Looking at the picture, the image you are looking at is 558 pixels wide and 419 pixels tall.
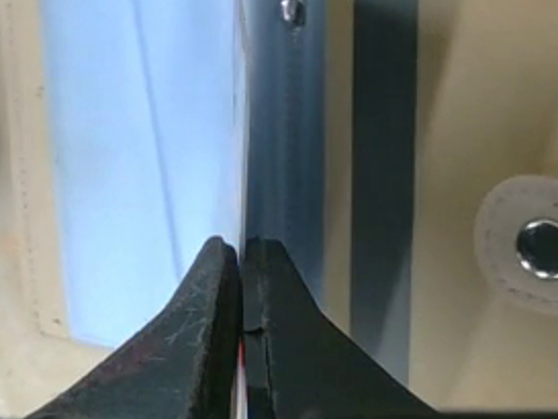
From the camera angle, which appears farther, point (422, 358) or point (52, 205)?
point (52, 205)

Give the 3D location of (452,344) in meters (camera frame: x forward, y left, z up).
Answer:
(0.172, -0.033, -0.025)

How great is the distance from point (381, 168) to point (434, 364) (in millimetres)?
40

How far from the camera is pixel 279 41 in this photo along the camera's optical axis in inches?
6.95

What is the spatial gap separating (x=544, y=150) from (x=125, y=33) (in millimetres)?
94

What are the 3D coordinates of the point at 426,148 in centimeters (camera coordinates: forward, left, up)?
(16.6, -2.8, 1.2)

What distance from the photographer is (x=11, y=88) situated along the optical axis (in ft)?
0.75

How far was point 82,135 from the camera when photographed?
0.681 feet

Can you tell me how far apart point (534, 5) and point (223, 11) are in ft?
0.21

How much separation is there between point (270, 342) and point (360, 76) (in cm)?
8.3

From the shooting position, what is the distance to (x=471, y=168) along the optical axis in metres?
0.16

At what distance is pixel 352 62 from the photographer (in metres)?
0.17

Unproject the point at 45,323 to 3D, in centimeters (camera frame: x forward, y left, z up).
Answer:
(24.2, 6.3, -3.0)

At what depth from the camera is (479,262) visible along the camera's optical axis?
0.17m

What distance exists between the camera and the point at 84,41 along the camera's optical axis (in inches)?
7.85

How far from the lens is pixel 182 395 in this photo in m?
0.08

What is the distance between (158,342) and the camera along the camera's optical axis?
9.9 centimetres

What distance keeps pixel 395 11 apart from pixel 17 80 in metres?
0.11

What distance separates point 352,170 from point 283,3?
36 mm
